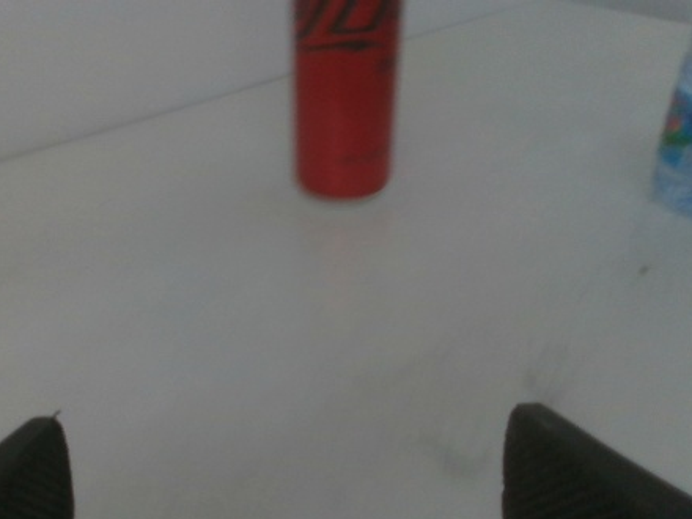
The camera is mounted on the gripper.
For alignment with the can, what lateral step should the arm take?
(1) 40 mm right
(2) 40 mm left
(1)
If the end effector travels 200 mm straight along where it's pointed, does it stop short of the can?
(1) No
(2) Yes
(2)
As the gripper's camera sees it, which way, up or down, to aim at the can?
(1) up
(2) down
(1)
